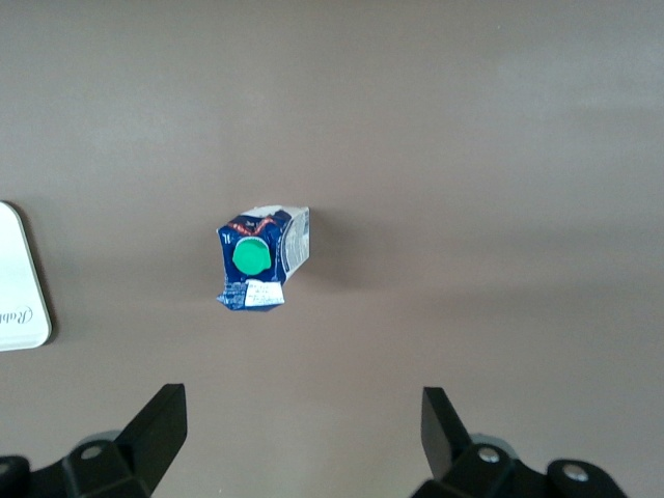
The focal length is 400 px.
Out of the spot at pixel <514, 297> and the blue-and-white milk seen at <260, 265>, which one is the farther away? Answer: spot at pixel <514, 297>
Let me know the depth of the spot at pixel <64, 100>. Answer in centimeters. Leave out the unit. Answer: 52.1
what depth is the point seen at <20, 301> at
Answer in centimeters. Leave out the unit. Answer: 58.1
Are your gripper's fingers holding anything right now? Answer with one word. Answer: No
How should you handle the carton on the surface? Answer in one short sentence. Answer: Grip it gently by its opposite sides so you don't crush it.
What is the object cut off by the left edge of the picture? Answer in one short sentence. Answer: It is a flat white object with rounded corners and some lettering on it.
